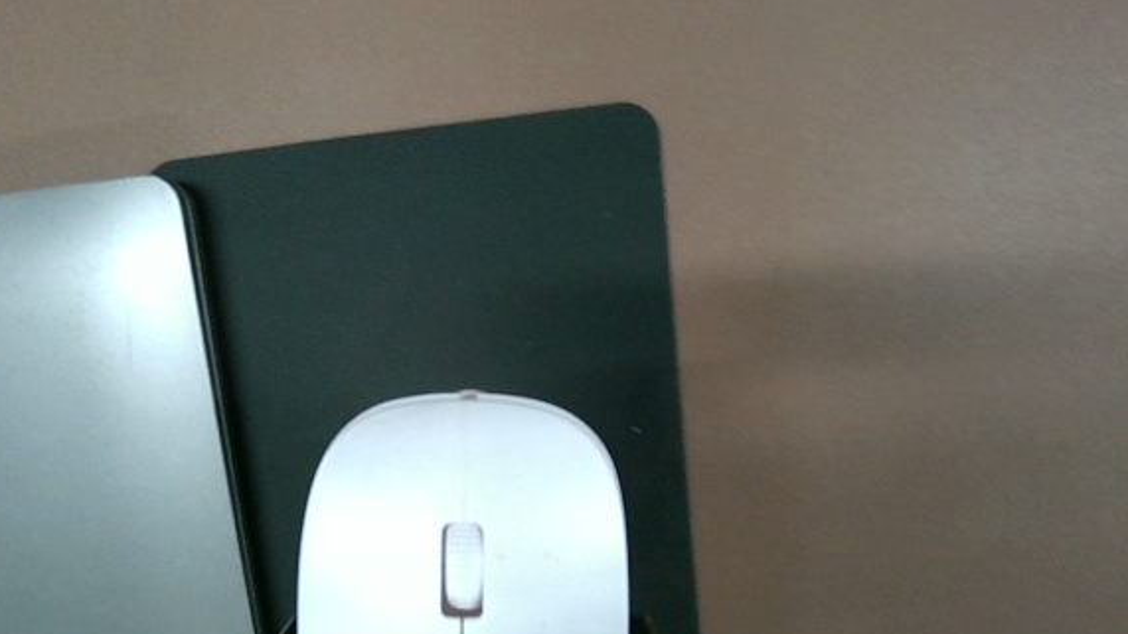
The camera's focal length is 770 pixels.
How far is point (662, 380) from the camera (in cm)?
24.3
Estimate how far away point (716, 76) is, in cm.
23.1
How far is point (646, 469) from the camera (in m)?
0.248
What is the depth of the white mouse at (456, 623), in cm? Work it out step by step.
Real size ≈ 5.7 cm
Opposite edges: (297, 623), (627, 623)
Size in the image = 627 - 297 = 330 px
Distance from the camera = focal length · real size / size in the image = 770 · 5.7 / 330 = 13.3 cm
